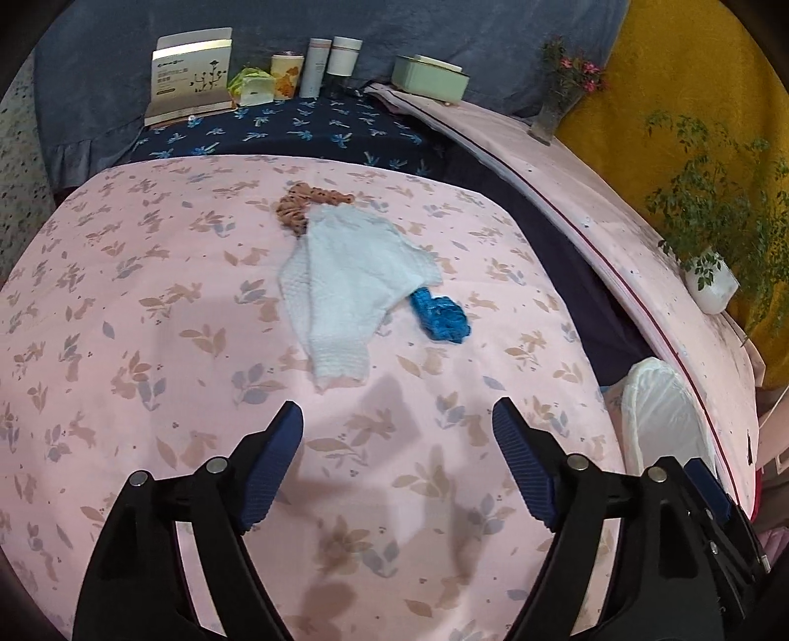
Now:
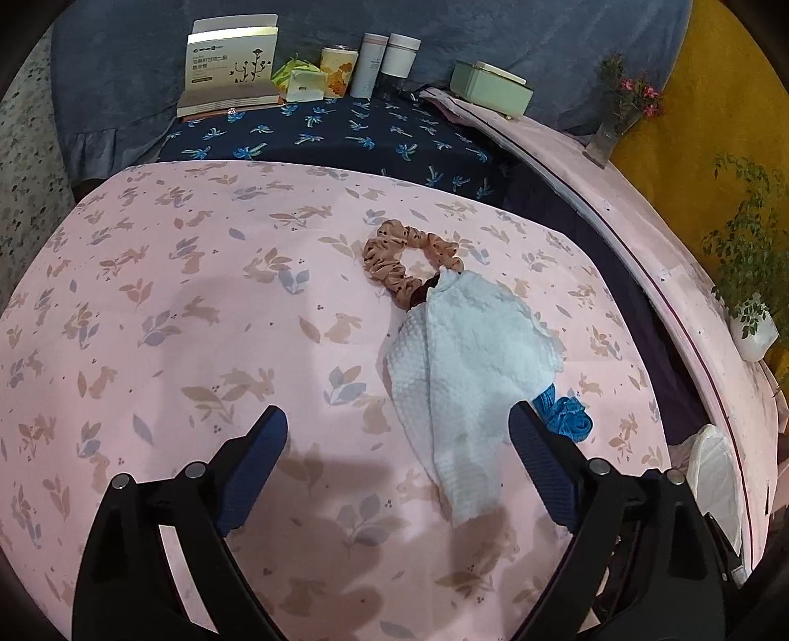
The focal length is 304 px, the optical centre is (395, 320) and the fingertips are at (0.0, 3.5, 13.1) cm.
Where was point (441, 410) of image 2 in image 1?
[315, 299]
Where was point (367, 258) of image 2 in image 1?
[278, 210]
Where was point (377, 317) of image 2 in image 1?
[282, 249]
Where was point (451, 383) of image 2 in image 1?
[324, 280]
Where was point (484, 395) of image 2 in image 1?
[352, 289]
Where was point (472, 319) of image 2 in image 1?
[343, 235]
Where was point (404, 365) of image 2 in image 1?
[290, 271]
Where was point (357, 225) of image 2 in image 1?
[277, 191]
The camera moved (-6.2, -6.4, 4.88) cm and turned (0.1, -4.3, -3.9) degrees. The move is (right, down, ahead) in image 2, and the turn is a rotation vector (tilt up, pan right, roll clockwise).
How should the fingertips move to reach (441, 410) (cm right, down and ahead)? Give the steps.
Match in image 1: (315, 299)
Lens distortion: small
With the camera's turn undone = (315, 299) rotated by (-0.1, 4.3, 3.9) degrees = (341, 295)
Parallax in y = 295 - 410 = -115 px
Pixels from centre = 295 - 320 = -25 px
Depth = (focal length * move down - pixels from centre * move ahead) / parallax = (304 * (-6.4) - (-25) * 4.88) / (-115) = (-1945.6 - (-122)) / (-115) = -1823.6 / (-115) = 15.9 cm
Right of the camera ~ 2.5 cm
Down from the camera ~ 4.9 cm
Offset = (right, down, depth) - fingertips = (2.5, 4.9, 15.9) - (0.0, 3.5, 13.1) = (2.5, 1.4, 2.8) cm
Between the fingers? no
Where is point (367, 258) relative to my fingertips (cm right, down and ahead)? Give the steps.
Match in image 1: (278, 210)
Lens distortion: too large to triangulate
Depth by eye ~ 21.0 cm
Right of the camera = (x - centre x) * depth / focal length = (367 - 395) * 21.0 / 304 = -1.9 cm
Down from the camera = (y - centre y) * depth / focal length = (258 - 320) * 21.0 / 304 = -4.3 cm
Offset = (right, down, depth) - fingertips = (-1.9, -4.3, 21.0) - (0.0, 3.5, 13.1) = (-1.9, -7.8, 7.9) cm
Between the fingers? no
